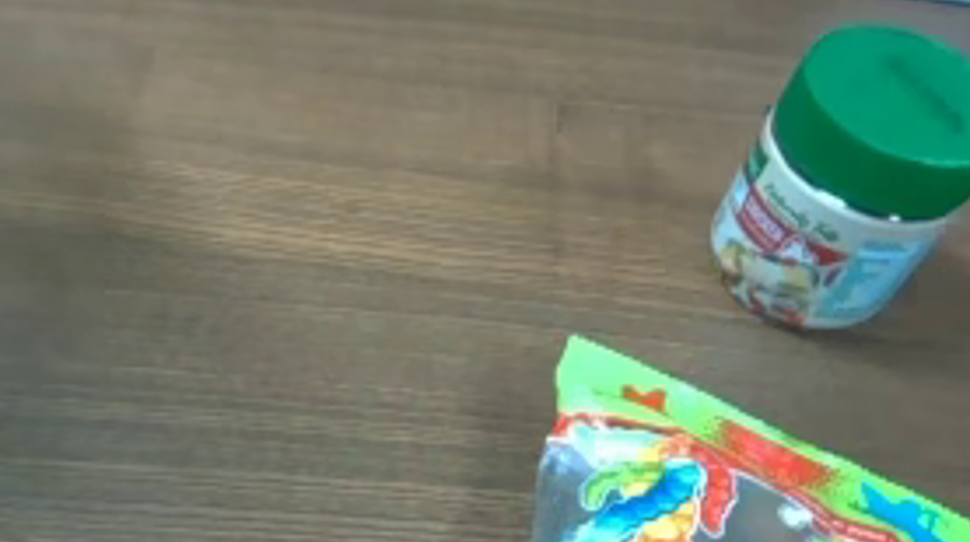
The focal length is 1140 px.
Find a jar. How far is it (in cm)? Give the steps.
Location: (884, 138)
Edge pixels: (750, 309), (948, 46)
Size in the image = √((948 − 750)² + (309 − 46)²) = 329 px
Real size ≈ 10.3 cm
Distance from the camera = focal length × real size ÷ size in the image = 1140 × 10.3 ÷ 329 = 35.7 cm
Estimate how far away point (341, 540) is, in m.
0.331
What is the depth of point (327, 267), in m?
0.393
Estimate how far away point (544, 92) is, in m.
0.461
